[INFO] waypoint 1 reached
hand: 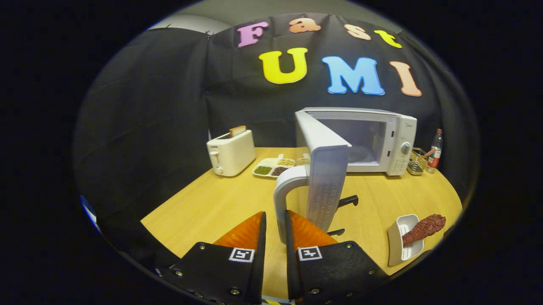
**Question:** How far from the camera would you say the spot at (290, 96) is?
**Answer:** The camera's distance to the spot at (290, 96) comes out to 0.748m.

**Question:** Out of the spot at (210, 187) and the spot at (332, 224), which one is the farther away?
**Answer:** In this photo, of the spot at (210, 187) and the spot at (332, 224), the more distant one is the spot at (210, 187).

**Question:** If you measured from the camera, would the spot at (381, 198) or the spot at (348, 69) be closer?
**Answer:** From the camera's viewpoint, the closer of the spot at (381, 198) and the spot at (348, 69) is the spot at (381, 198).

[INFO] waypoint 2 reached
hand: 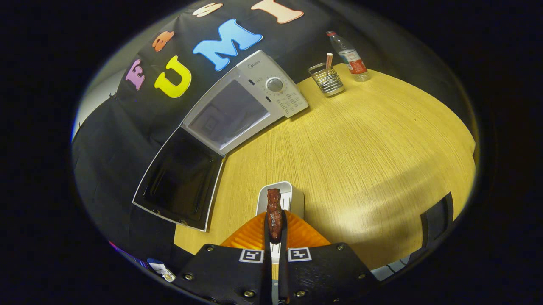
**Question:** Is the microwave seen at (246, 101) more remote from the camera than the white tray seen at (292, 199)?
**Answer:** yes

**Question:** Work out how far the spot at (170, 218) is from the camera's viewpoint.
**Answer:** Looking through the camera, the spot at (170, 218) is about 0.251m away.

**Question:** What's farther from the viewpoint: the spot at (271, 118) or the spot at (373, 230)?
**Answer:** Between the spot at (271, 118) and the spot at (373, 230), the greater distance from the camera belongs to the spot at (271, 118).

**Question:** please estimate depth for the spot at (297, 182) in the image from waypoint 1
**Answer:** The photo places the spot at (297, 182) in the image from waypoint 1 at a depth of 0.122m.

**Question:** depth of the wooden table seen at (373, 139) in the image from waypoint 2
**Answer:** The camera's distance to the wooden table seen at (373, 139) in the image from waypoint 2 comes out to 0.202m.

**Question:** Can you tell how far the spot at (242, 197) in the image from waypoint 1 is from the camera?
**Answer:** From where the picture was taken, the spot at (242, 197) in the image from waypoint 1 is about 0.403m away.

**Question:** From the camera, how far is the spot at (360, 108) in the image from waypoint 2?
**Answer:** Measured from the camera, the spot at (360, 108) in the image from waypoint 2 is 0.260m away.

